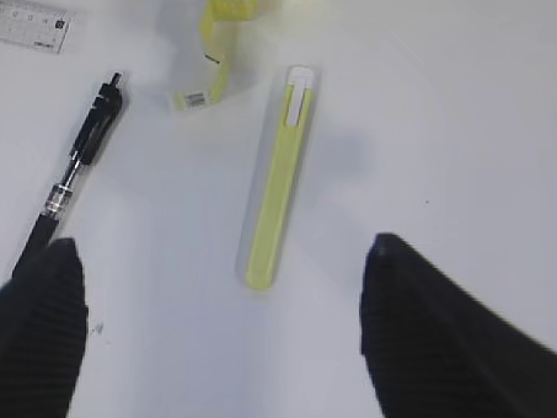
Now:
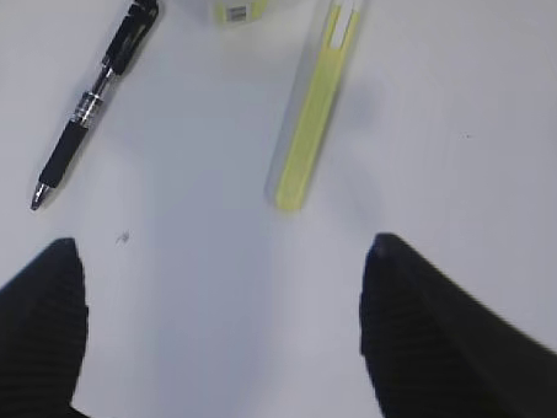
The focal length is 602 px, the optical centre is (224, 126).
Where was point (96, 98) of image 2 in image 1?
[65, 190]
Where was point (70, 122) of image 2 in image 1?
[41, 216]
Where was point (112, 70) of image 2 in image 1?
[80, 161]
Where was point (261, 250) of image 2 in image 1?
[235, 331]
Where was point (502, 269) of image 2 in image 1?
hidden
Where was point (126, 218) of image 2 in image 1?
[99, 308]
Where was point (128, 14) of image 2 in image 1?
[93, 106]
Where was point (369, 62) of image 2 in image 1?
[326, 135]
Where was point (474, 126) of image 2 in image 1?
[432, 190]
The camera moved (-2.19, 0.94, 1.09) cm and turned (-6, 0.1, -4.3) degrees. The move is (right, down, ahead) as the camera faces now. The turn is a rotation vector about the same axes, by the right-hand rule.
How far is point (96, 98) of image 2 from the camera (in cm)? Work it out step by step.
Match in image 1: (65, 190)
Lens distortion: small
Without the rotation = (65, 190) rotated by (6, -0.1, 4.3) degrees = (63, 115)
Disparity in x = 63 - 96 = -33 px
Pixels from centre = 63 - 224 = -161 px
Depth = (focal length × move right - pixels from centre × move ahead) / disparity = (602 × (-2.19) - (-161) × 1.09) / (-33) = (-1318.38 - (-175.49)) / (-33) = -1142.89 / (-33) = 34.6 cm
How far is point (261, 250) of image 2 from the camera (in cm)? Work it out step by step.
Match in image 1: (235, 331)
Lens distortion: small
Without the rotation = (235, 331) rotated by (6, -0.1, 4.3) degrees = (221, 263)
Disparity in x = 221 - 261 = -40 px
Pixels from centre = 221 - 224 = -3 px
Depth = (focal length × move right - pixels from centre × move ahead) / disparity = (602 × (-2.19) - (-3) × 1.09) / (-40) = (-1318.38 - (-3.27)) / (-40) = -1315.11 / (-40) = 32.9 cm
